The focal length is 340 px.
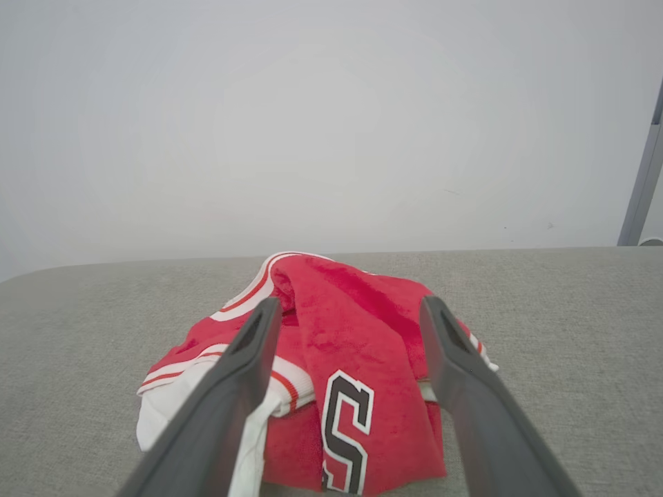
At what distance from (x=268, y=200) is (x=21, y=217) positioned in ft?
1.629

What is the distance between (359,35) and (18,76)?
20.05 inches

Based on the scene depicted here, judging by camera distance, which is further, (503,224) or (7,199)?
(7,199)

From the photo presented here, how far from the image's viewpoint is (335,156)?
1.566 feet

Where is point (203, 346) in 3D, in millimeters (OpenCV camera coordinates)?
(-88, 67, 237)

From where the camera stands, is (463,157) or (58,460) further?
(463,157)

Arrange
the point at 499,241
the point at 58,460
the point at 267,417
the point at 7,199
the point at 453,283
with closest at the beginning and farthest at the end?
the point at 267,417 → the point at 58,460 → the point at 453,283 → the point at 499,241 → the point at 7,199

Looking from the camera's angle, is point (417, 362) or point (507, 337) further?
point (507, 337)

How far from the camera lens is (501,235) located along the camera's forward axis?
489mm

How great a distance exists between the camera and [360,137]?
461 mm

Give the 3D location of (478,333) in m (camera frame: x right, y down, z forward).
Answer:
(0.111, 0.064, 0.254)

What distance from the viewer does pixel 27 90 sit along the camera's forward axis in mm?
506

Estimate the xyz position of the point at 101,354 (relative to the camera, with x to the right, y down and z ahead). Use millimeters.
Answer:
(-205, 94, 305)

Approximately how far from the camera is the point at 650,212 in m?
0.485

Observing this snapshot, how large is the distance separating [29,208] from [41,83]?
9.61 inches

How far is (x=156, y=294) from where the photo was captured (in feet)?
1.280

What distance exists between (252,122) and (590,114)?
1.435ft

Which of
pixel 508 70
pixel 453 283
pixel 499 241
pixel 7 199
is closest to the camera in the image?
pixel 453 283

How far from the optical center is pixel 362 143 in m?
0.464

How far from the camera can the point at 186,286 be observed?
39.9 centimetres

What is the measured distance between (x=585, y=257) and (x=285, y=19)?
430 mm

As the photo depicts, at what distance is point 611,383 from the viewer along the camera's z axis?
7.94 inches

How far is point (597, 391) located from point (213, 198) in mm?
514
